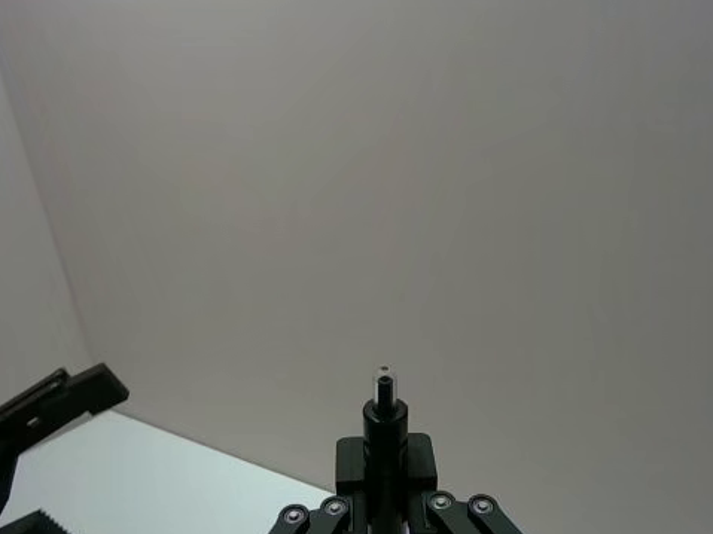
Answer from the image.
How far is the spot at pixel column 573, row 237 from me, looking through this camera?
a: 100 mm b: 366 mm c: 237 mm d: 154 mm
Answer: b: 366 mm
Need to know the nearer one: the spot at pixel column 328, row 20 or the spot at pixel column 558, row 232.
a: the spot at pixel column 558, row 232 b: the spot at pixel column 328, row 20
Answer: a: the spot at pixel column 558, row 232
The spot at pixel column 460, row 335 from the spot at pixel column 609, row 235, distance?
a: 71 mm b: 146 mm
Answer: b: 146 mm
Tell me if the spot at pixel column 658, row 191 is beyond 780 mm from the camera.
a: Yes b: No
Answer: b: No
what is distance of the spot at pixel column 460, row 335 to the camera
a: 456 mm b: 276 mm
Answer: a: 456 mm
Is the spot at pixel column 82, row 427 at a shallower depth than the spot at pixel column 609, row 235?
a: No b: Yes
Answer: a: No
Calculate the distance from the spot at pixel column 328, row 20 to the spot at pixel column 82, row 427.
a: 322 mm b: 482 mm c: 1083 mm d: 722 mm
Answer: d: 722 mm
